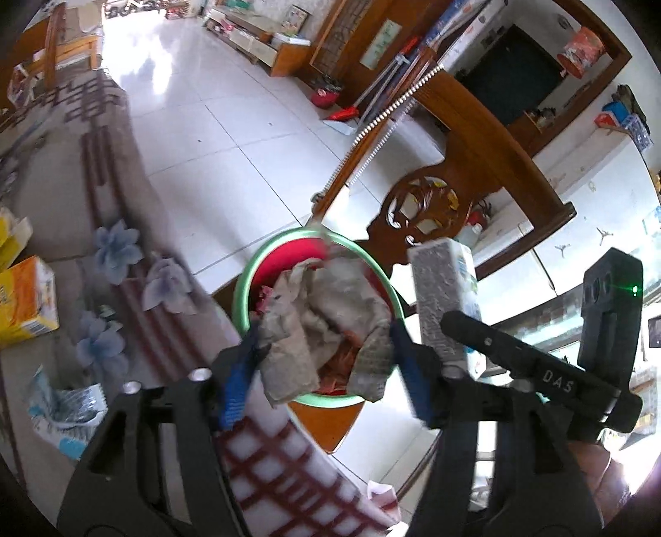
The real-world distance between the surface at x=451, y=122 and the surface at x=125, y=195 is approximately 18.9 in.
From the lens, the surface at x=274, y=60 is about 66.7 in away.
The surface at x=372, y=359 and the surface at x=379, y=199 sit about 61.6 in from each other.
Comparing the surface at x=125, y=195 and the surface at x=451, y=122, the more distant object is the surface at x=451, y=122.
